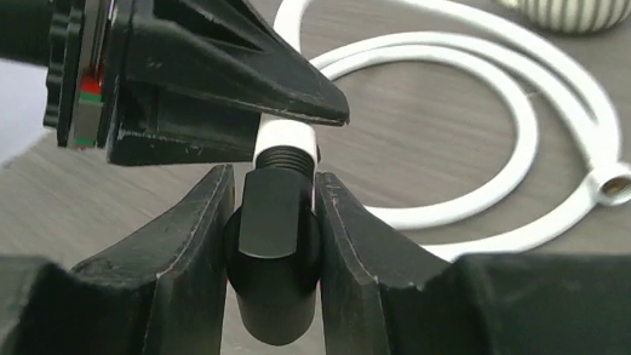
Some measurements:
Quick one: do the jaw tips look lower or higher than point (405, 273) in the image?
Higher.
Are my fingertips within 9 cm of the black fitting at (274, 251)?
Yes.
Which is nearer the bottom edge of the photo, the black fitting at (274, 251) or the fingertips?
The black fitting at (274, 251).
